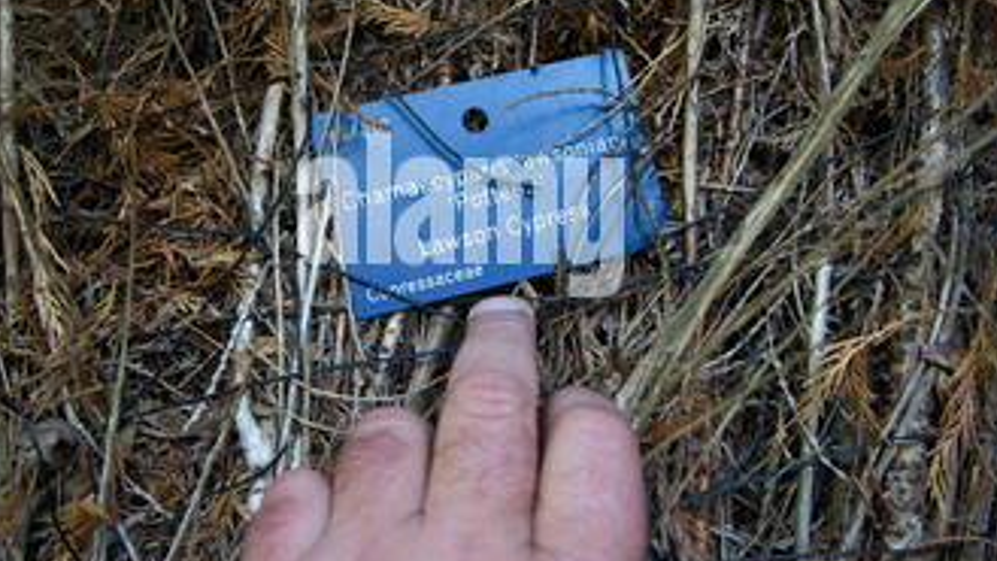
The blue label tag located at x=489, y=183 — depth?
Somewhere near 29.9 cm.

